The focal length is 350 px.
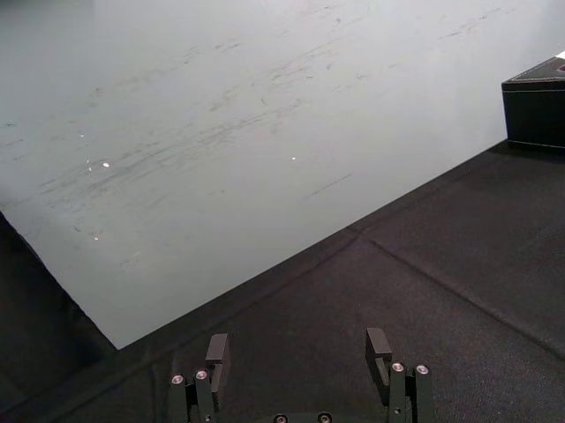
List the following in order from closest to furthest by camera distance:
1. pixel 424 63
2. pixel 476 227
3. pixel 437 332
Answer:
pixel 437 332 < pixel 476 227 < pixel 424 63

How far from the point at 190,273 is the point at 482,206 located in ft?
1.722

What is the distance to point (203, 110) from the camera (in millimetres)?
618

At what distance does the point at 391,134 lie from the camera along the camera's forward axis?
73.8cm

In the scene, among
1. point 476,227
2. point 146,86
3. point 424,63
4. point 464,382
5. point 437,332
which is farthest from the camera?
point 424,63

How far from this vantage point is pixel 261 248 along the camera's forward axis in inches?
28.44

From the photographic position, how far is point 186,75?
598 millimetres

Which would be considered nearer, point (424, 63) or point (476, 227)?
point (476, 227)

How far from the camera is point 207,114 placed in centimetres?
62.1

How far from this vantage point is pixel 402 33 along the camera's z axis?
67.7 cm

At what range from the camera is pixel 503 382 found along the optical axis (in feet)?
0.819

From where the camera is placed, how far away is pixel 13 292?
57.3 centimetres

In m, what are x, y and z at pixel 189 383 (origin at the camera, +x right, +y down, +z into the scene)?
(-0.043, 0.077, 0.155)

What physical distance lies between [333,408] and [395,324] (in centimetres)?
10.9

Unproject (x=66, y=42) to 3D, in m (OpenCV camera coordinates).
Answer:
(-0.358, -0.277, 0.567)

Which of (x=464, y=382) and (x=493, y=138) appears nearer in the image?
(x=464, y=382)

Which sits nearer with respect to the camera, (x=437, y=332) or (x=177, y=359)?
(x=437, y=332)

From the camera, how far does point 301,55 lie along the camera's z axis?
0.634 metres

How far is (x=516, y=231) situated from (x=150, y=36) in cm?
60.5

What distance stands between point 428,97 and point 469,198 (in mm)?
322

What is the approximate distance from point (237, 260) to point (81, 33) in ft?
1.576

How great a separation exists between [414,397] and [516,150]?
579 mm

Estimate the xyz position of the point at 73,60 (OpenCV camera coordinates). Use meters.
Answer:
(-0.349, -0.250, 0.571)
